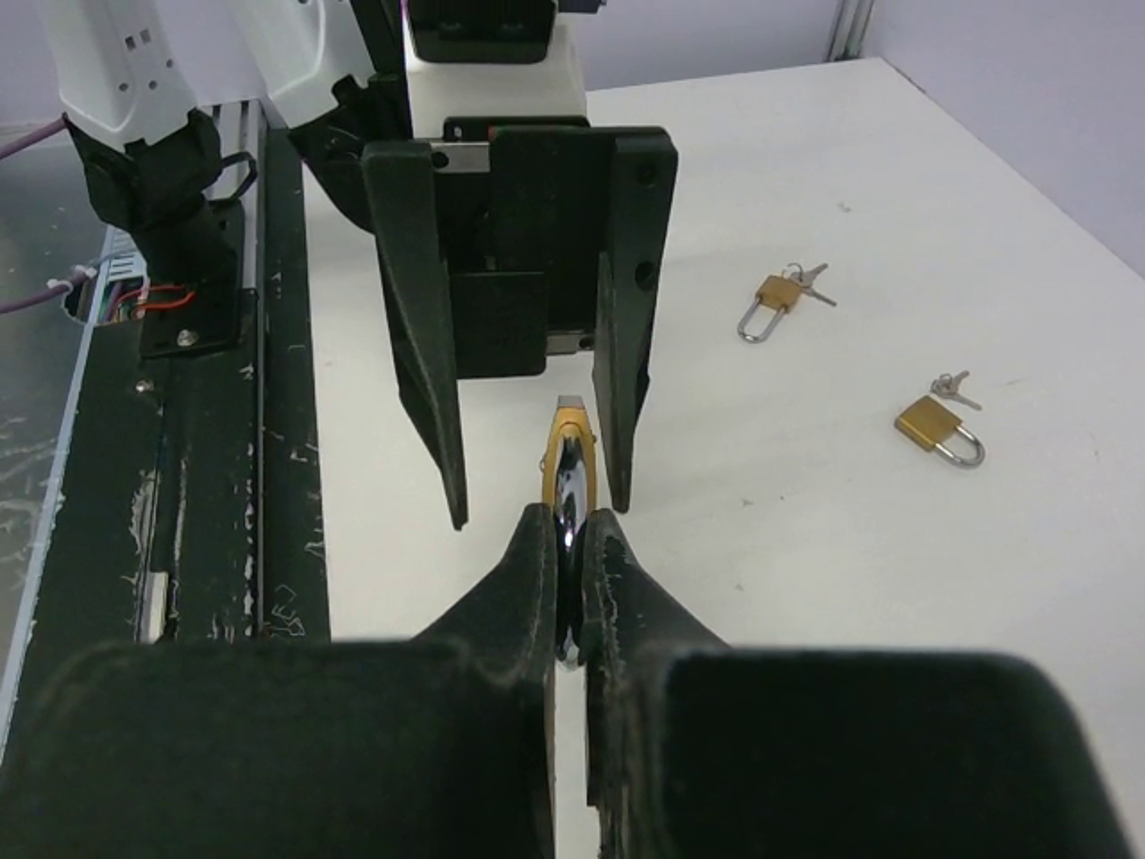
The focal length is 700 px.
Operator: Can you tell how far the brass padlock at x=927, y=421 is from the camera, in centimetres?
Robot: About 49.1 centimetres.
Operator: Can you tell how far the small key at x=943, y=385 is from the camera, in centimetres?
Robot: About 52.4 centimetres.
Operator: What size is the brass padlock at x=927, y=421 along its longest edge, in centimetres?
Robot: Probably 5.9 centimetres.
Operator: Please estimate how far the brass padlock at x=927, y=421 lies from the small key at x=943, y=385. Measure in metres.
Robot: Roughly 0.052 metres in a straight line.
